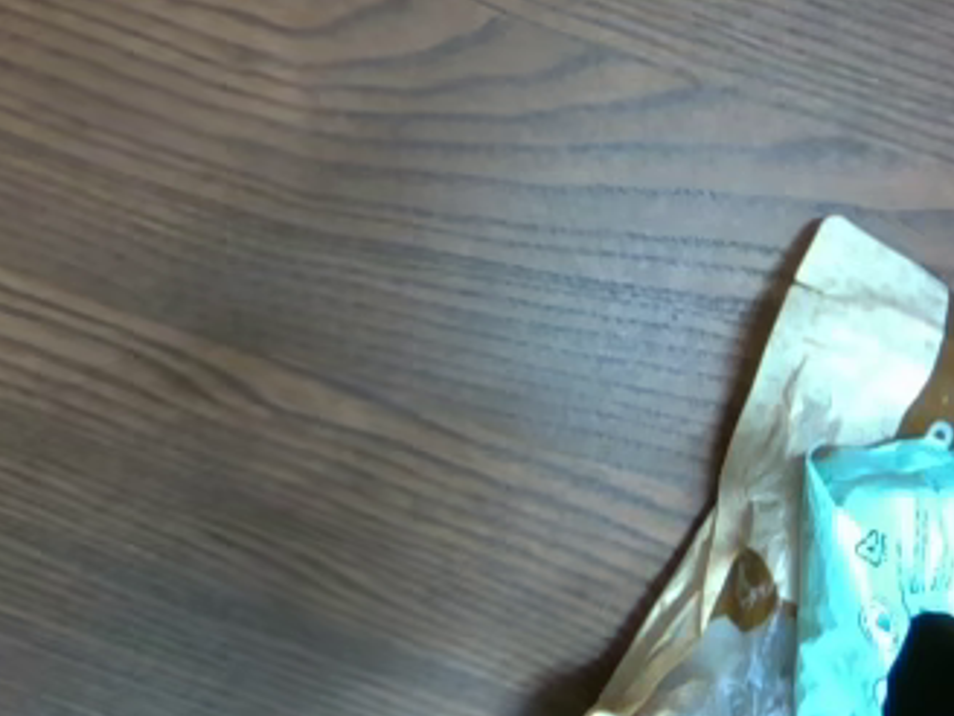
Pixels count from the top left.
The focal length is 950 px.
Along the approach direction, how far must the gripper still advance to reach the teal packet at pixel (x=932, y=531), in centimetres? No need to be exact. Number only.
12
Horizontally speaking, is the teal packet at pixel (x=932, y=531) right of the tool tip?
yep
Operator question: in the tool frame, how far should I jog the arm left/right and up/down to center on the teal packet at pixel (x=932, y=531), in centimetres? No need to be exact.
right: 13, down: 8
